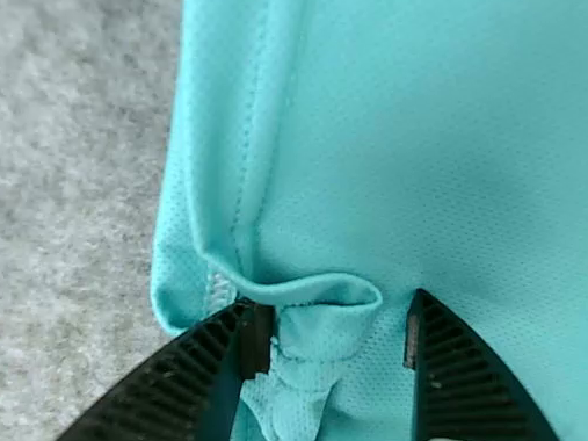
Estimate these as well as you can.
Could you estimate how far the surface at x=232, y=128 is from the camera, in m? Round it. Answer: The depth is 0.10 meters.
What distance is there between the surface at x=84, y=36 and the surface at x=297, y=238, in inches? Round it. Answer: Somewhere around 2 inches.
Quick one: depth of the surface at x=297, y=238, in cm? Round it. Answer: Roughly 11 centimeters.
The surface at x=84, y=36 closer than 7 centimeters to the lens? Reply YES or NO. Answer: NO.
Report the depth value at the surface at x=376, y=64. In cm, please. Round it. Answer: 9 centimeters from the camera.
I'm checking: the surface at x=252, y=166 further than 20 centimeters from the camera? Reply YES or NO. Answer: NO.
